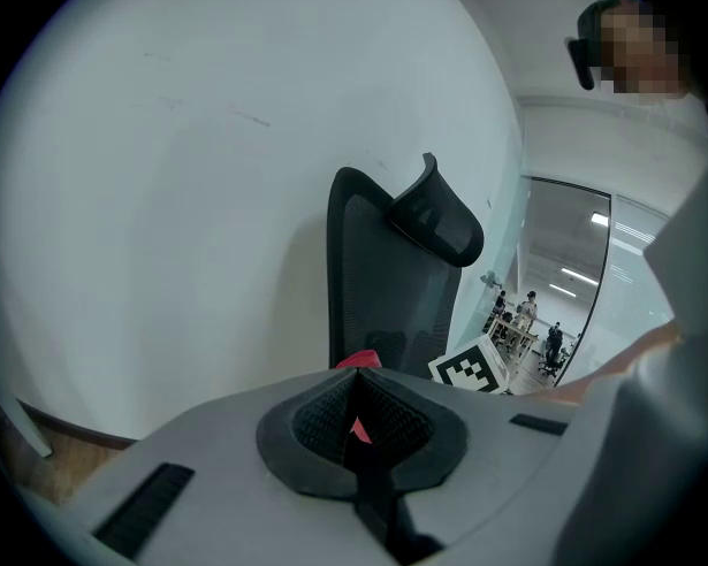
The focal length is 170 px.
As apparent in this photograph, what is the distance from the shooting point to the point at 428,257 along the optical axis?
42.2 centimetres

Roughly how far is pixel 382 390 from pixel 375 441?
1.58 inches

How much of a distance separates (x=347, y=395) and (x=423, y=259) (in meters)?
0.381

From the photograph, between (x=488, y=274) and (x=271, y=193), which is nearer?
(x=271, y=193)

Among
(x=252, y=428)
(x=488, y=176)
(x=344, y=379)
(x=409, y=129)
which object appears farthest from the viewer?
(x=488, y=176)

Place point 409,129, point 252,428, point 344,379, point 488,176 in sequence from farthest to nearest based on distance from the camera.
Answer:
point 488,176, point 409,129, point 344,379, point 252,428

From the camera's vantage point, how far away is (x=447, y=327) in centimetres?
51.1

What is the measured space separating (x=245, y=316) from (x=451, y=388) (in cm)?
35.7

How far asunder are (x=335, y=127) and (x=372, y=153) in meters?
0.104

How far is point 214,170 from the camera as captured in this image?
8.08 inches

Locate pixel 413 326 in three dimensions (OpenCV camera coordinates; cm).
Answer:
(14.4, 10.4, 39.9)

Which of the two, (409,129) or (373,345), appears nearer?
(373,345)

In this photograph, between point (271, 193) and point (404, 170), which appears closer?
point (271, 193)

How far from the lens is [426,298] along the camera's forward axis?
432mm

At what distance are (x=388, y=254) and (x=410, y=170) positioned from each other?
28.3 cm

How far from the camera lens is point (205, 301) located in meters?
0.260

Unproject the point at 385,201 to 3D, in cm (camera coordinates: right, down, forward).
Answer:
(6.4, -16.8, 33.6)

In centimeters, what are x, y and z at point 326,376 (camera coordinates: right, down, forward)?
(-1.6, 5.4, 9.3)

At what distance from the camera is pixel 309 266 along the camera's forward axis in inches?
14.06

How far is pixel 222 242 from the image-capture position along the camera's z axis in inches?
9.91

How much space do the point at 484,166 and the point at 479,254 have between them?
0.626 m

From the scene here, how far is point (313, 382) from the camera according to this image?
0.278ft

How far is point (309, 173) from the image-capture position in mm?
291
